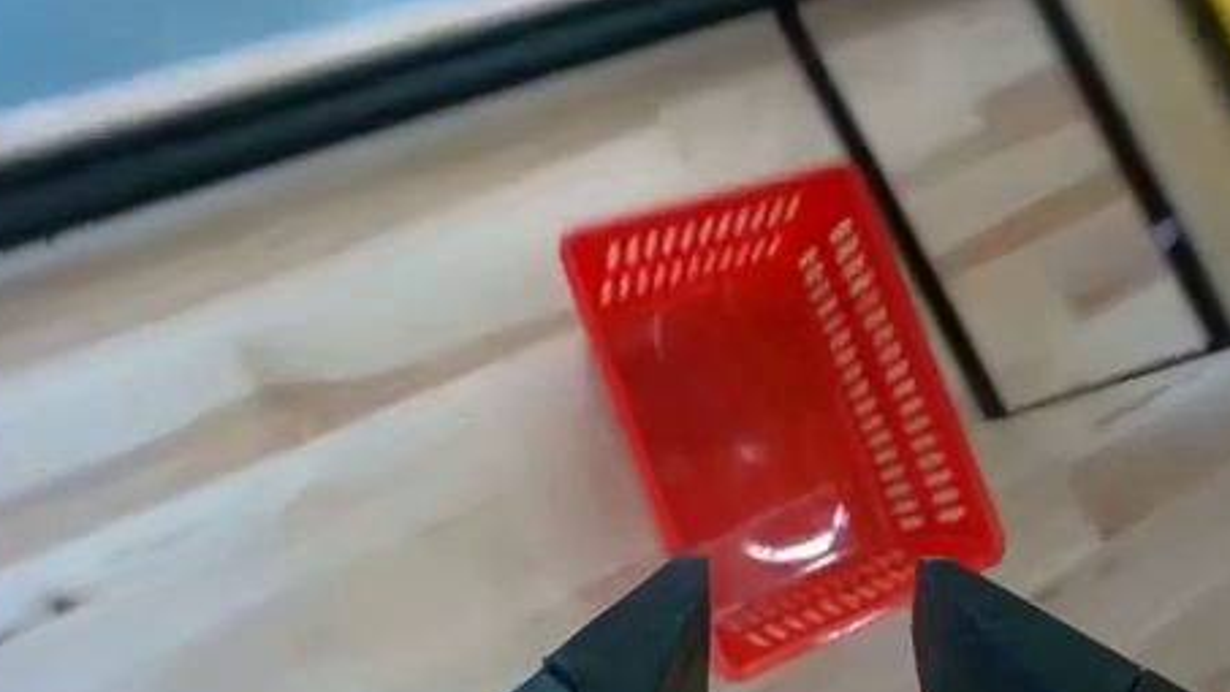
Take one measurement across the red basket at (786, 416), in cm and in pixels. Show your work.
Real span ~ 15.3 cm
Edges: (702, 199), (866, 622)
Span in the image = sqrt((866 - 702)**2 + (622 - 199)**2) = 454 px
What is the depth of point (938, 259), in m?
0.39
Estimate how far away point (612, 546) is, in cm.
32.6
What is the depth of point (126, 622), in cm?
27.8
